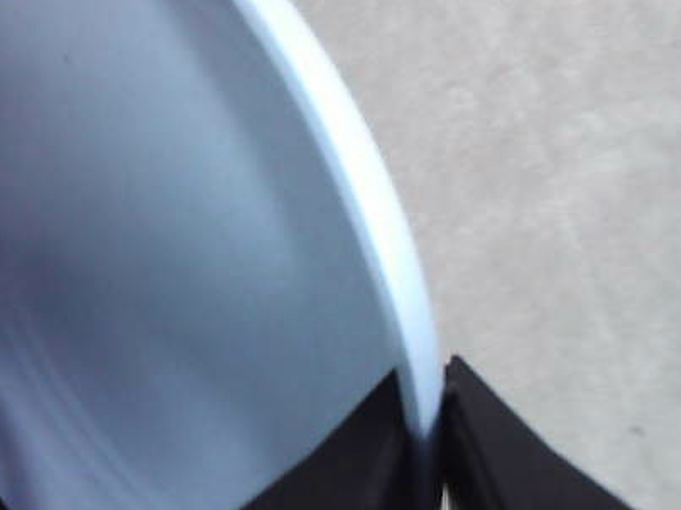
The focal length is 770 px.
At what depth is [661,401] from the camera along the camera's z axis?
0.319m

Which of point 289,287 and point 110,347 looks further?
point 110,347

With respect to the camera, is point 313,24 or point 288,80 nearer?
point 288,80

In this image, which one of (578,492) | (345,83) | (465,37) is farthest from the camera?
(465,37)

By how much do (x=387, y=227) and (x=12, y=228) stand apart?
0.125m

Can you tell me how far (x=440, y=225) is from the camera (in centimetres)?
32.2

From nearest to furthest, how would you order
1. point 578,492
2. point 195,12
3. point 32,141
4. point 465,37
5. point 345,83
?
point 578,492, point 195,12, point 32,141, point 345,83, point 465,37

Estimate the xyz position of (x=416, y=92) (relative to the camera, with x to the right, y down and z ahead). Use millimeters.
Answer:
(34, -74, 342)

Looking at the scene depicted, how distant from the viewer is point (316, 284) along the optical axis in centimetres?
14.0

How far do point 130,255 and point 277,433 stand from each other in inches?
1.96

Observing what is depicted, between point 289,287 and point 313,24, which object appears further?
point 313,24

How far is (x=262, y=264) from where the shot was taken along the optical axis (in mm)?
149

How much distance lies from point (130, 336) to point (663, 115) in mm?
298

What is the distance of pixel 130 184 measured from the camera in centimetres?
16.4

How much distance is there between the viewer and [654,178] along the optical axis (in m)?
0.359

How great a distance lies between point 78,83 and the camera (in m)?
0.161

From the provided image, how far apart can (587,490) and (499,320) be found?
0.232m

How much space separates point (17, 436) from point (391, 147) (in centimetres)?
18.0

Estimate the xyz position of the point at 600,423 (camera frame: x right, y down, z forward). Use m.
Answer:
(0.107, 0.070, 0.309)

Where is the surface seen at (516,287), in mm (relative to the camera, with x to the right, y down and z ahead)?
(74, 14, 321)

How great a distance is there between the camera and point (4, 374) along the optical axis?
219 millimetres

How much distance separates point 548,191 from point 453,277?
0.218ft

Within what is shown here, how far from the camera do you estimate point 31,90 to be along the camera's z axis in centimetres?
17.1
